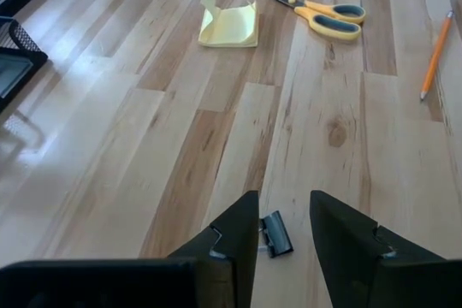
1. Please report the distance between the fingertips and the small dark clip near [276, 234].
13.2 centimetres
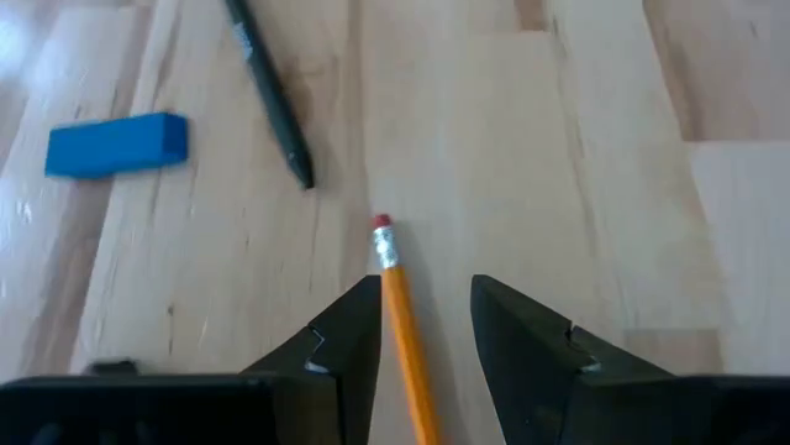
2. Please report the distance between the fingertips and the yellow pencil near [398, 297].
3.0 centimetres
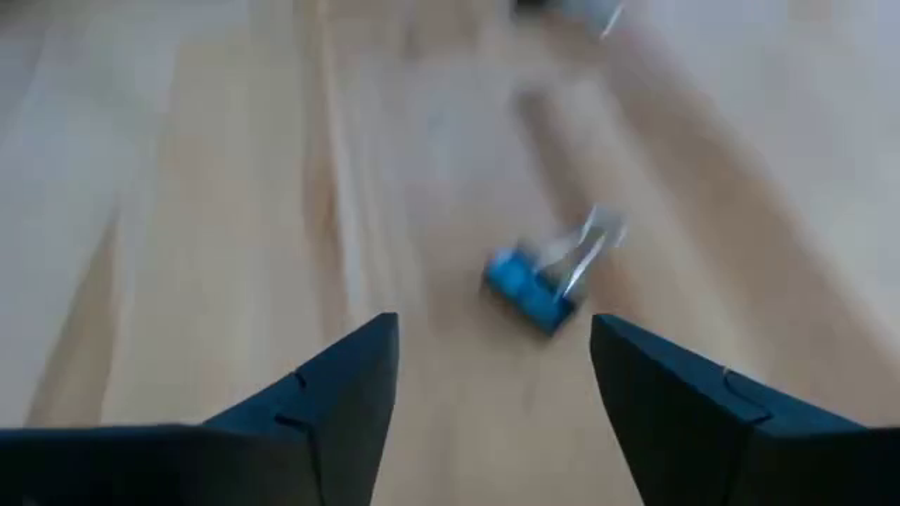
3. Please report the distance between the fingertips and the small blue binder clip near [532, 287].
5.7 centimetres
